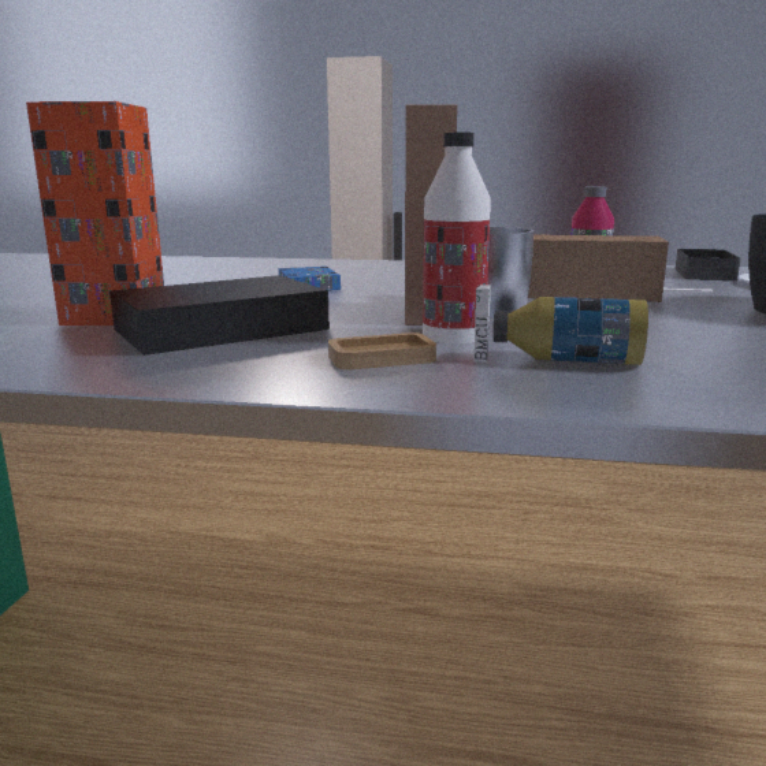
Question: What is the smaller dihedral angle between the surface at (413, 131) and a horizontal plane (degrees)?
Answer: 90°.

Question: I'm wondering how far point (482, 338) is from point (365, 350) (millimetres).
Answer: 108 millimeters.

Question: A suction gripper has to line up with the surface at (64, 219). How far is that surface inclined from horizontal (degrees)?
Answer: 90°.

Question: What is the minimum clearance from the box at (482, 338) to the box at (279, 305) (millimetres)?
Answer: 191 millimeters.

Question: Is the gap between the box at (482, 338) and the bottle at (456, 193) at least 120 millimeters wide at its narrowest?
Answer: No.

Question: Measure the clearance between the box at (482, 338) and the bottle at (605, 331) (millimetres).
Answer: 4 millimeters.

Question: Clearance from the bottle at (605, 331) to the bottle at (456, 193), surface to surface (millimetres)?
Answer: 44 millimeters.

